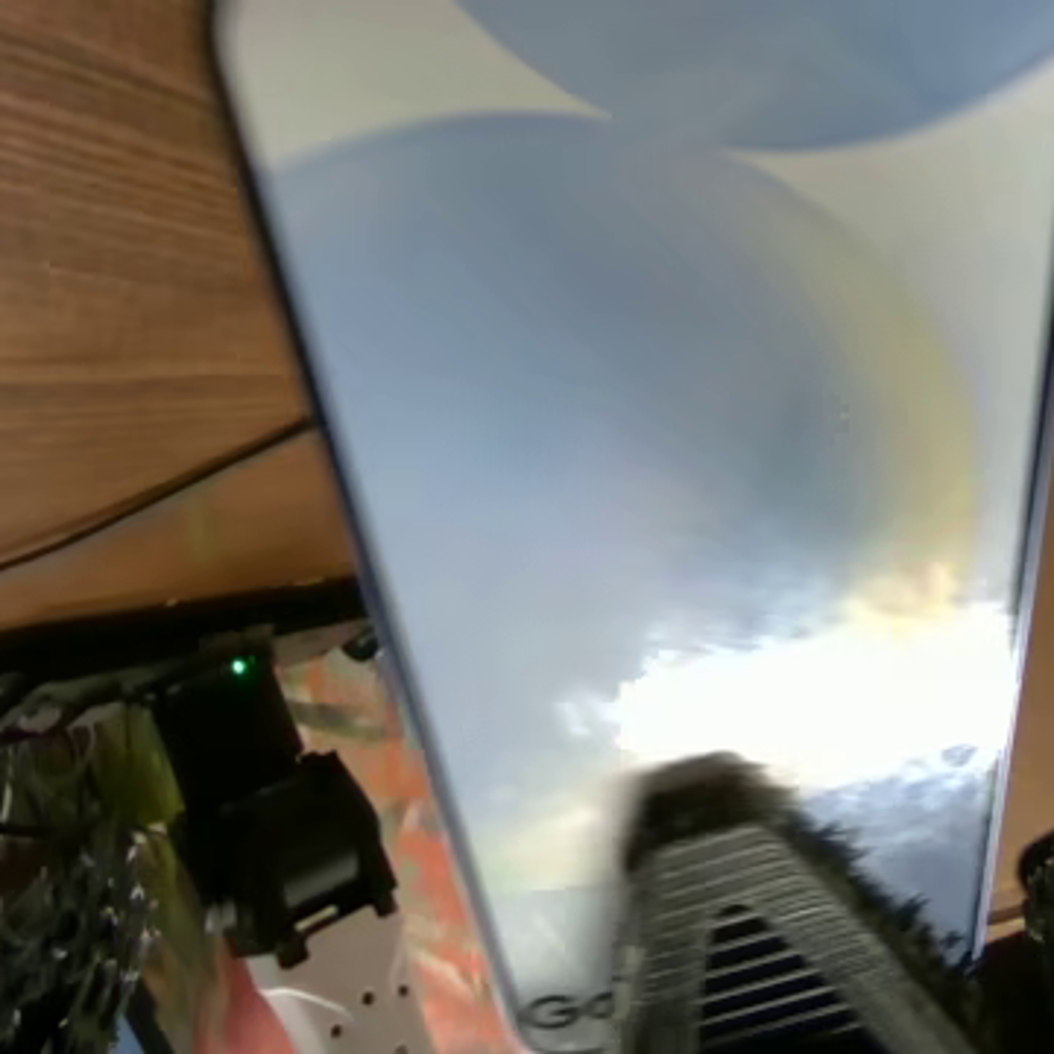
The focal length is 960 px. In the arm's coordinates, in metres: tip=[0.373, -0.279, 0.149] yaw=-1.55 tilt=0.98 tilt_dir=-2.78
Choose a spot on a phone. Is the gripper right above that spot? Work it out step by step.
Phone: pixel (666, 223)
Where the gripper would land: (475, 587)
Gap right in the picture ≈ 0.029 m
Gap up in the picture ≈ 0.022 m
Picture right, in the arm's axes = (cos(yaw), sin(yaw)) = (cos(-1.55), sin(-1.55)) = (0.021, -1.000)
Picture up, in the arm's axes = (-sin(yaw), cos(yaw)) = (1.000, 0.021)
Move = gap right · picture right + gap up · picture up = 0.029 · (0.021, -1.000) + 0.022 · (1.000, 0.021) = (0.023, -0.029) m
New position = tip + move = (0.373, -0.279) + (0.023, -0.029) = (0.396, -0.308) m
Length of the move = √(0.023² + (-0.029)²) = 0.037 m
Lined up (within 0.02 m)? 0.037 ≥ 0.02, so no
